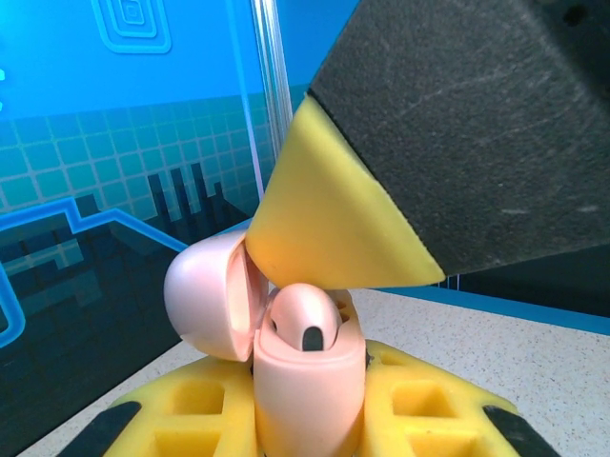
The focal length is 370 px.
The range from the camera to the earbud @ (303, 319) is 60mm.
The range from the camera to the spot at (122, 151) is 555mm.
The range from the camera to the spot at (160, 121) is 601mm.
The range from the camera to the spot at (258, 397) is 60mm.
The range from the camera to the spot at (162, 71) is 595mm.
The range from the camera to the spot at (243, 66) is 727mm.
